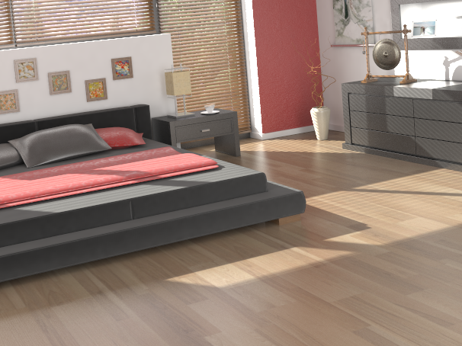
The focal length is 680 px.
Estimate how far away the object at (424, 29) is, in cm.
606.2
